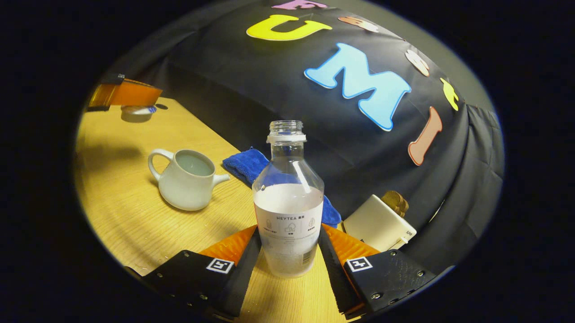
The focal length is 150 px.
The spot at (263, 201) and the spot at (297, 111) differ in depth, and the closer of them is the spot at (263, 201).
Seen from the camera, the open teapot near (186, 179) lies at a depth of 4.8 in.
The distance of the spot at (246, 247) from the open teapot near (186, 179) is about 3.9 in.
